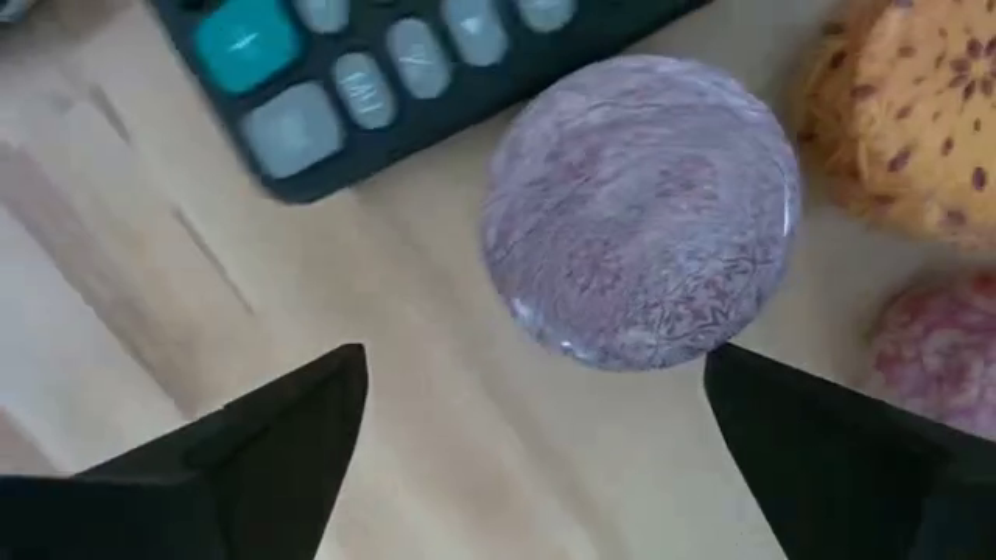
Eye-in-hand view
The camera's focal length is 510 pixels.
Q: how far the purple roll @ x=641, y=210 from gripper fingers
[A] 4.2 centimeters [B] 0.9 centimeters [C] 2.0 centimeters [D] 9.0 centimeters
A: [A]
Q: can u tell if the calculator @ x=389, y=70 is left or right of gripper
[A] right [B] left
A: [B]
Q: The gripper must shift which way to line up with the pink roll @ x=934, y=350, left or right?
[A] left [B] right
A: [B]
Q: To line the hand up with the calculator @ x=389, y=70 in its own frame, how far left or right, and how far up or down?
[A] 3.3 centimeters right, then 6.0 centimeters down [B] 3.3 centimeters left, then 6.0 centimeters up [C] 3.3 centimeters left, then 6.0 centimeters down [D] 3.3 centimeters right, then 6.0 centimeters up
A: [B]
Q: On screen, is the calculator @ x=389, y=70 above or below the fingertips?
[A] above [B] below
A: [A]
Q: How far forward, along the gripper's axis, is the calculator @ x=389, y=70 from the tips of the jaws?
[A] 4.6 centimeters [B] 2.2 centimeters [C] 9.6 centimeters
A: [B]
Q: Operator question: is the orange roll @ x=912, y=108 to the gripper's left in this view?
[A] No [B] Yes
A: [A]
